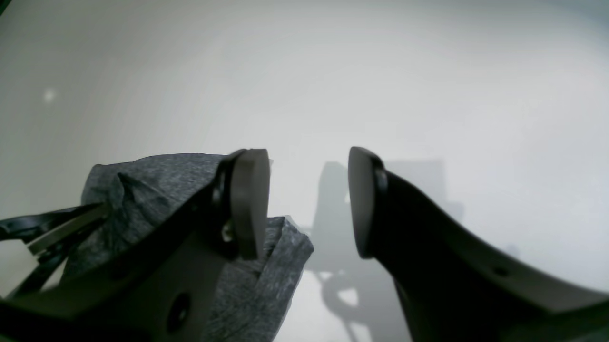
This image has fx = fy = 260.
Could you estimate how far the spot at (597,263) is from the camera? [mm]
167 millimeters
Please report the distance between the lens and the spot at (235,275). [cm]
19.3 centimeters
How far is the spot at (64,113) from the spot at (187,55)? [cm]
15.7 centimeters
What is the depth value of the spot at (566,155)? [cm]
19.1 centimeters
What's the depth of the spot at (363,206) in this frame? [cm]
9.1 centimeters
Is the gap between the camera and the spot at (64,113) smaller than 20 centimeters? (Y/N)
N
